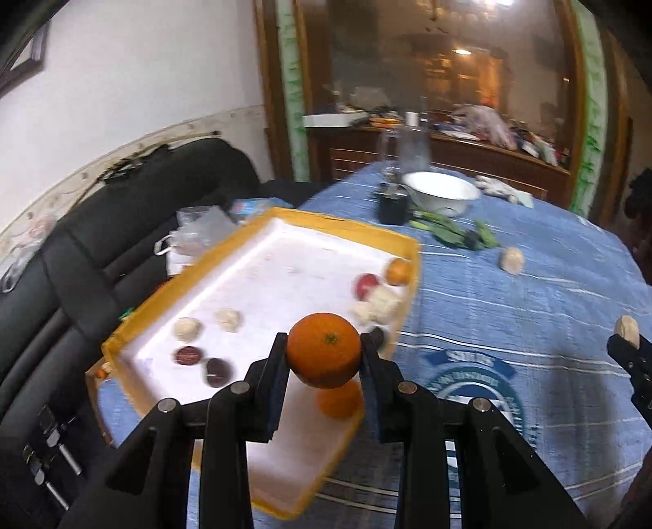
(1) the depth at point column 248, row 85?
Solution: Approx. 120.1 centimeters.
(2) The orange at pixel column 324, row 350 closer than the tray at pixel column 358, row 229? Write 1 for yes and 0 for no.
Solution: 1
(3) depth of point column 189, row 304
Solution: Approx. 26.8 centimeters.
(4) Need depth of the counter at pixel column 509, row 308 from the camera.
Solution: Approx. 24.7 centimeters.
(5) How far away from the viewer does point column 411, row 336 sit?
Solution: Approx. 23.6 centimeters.
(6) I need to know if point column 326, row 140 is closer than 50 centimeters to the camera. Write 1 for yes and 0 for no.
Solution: 0
